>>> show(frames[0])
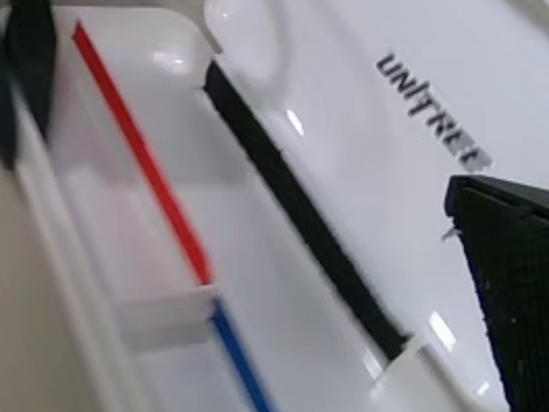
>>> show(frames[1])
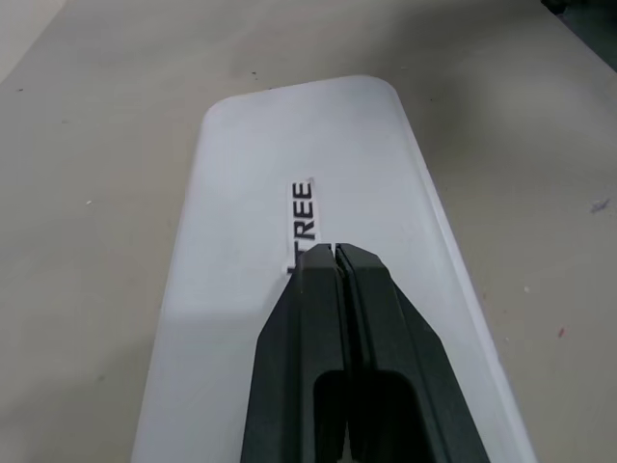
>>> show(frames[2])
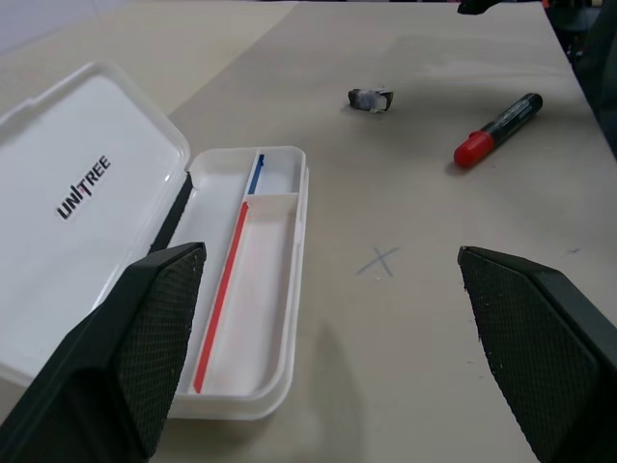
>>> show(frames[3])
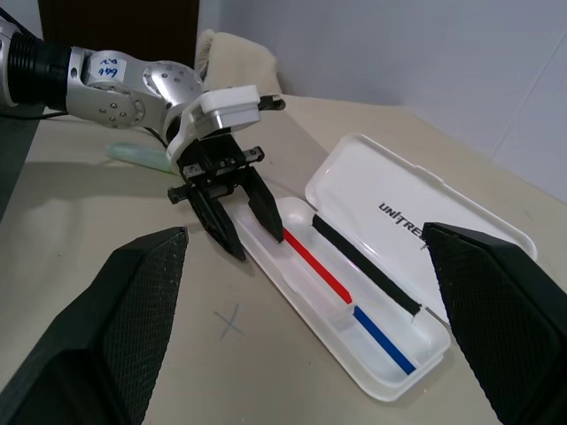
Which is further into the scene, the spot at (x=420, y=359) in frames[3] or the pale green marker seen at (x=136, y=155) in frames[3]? pale green marker seen at (x=136, y=155) in frames[3]
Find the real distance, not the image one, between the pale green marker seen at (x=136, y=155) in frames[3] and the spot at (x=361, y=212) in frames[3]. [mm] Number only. 241
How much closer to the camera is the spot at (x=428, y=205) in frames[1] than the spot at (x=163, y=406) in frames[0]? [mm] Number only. 109
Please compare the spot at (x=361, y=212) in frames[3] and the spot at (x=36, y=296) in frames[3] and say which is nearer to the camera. spot at (x=36, y=296) in frames[3]
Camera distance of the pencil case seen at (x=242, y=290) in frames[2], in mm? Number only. 198
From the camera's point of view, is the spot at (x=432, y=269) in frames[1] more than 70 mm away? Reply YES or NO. YES
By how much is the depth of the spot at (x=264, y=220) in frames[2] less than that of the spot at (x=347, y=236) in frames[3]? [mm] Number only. 94
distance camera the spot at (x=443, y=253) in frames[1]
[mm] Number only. 106
